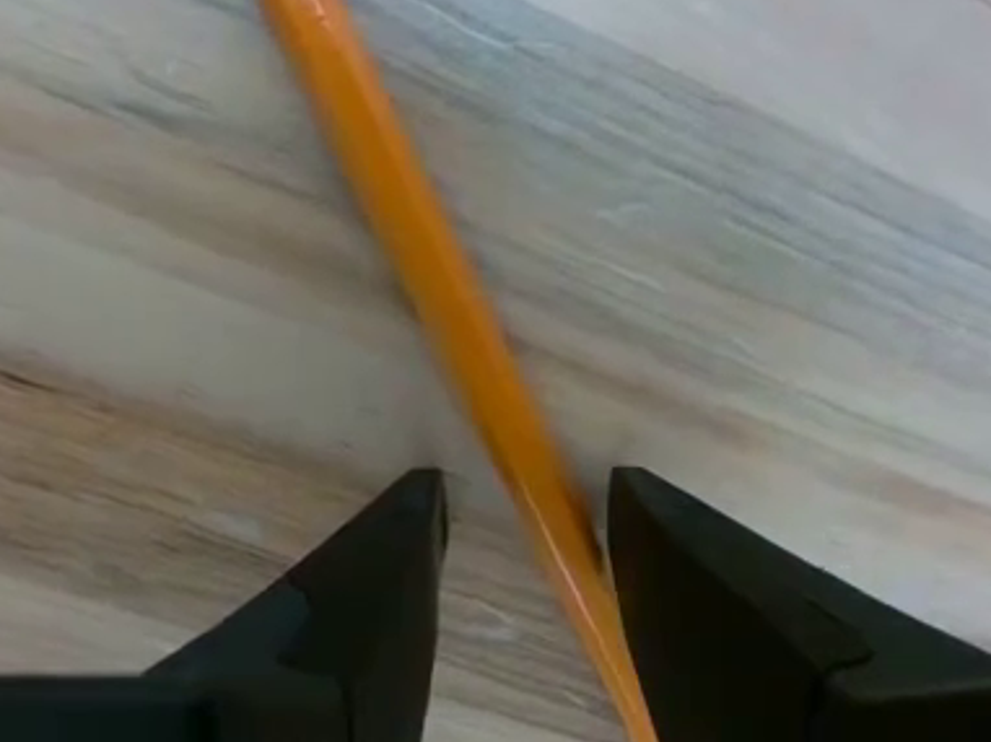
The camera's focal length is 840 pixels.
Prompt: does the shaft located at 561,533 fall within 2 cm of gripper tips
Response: yes

